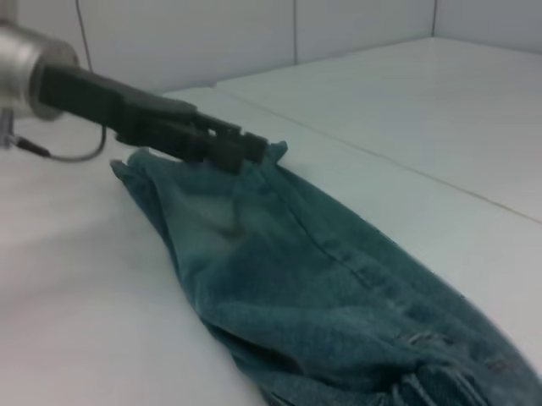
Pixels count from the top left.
[request] Work out how far the surface at (x=346, y=272) is from the camera's viewpoint. Measure in cm.
[reply] 38.1
[request] Estimate the distance between the camera and the shorts at (x=288, y=271). Measure in cm.
[reply] 38.4
[request] what is distance of the surface at (x=320, y=150) to the camera
Measure in cm.
[reply] 62.6
[request] For the log: distance between the surface at (x=316, y=91) and the shorts at (x=288, y=271), in cm?
[reply] 52.8
[request] Compare the depth of the surface at (x=270, y=326) and the surface at (x=330, y=63). Which is farther?
[reply] surface at (x=330, y=63)
[request] Please verify whether the lens is less than 100 cm from the surface at (x=316, y=91). Write 1 for yes and 0 for no.
[reply] 1
[request] Distance of the surface at (x=179, y=287) from the lens, in cm?
[reply] 39.1
